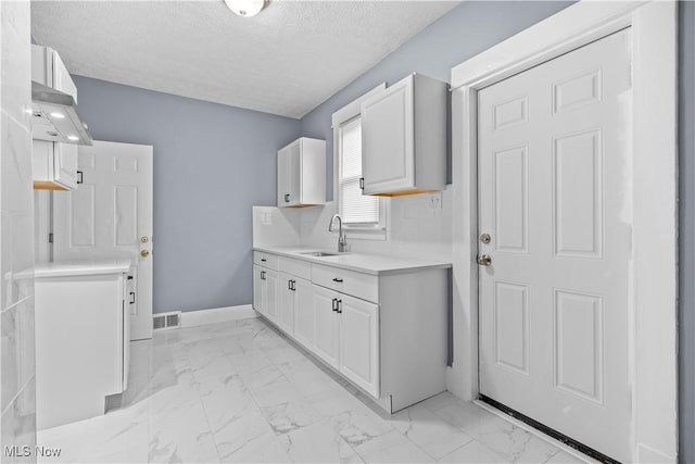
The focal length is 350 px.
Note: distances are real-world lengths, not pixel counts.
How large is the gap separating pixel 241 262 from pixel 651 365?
382cm

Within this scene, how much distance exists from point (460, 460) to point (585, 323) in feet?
2.98

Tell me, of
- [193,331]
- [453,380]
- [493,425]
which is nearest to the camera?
[493,425]

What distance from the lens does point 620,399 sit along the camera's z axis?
1612 mm

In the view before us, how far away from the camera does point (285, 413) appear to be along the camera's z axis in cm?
210

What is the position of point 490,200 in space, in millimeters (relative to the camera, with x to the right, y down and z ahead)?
(888, -196, 2174)

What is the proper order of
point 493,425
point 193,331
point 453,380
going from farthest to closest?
1. point 193,331
2. point 453,380
3. point 493,425

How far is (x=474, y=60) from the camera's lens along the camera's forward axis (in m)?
2.17

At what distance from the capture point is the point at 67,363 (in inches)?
80.2

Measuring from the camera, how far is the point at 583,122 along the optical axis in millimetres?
1725

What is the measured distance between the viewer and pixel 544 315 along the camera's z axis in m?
1.91

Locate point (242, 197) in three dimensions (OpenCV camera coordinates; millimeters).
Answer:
(-1289, -427, 4301)

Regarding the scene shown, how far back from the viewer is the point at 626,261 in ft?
5.23

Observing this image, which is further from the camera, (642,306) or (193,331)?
(193,331)

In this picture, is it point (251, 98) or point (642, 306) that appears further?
point (251, 98)

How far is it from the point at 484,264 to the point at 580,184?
2.31 feet

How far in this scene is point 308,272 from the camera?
286cm

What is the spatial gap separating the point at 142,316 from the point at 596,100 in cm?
406

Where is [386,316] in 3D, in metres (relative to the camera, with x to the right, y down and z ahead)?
(0.23, 0.50, 2.07)

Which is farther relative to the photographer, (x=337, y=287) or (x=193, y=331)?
(x=193, y=331)

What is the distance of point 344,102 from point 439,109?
60.2 inches

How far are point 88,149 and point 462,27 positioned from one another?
136 inches

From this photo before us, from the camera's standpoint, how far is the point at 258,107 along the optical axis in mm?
4254
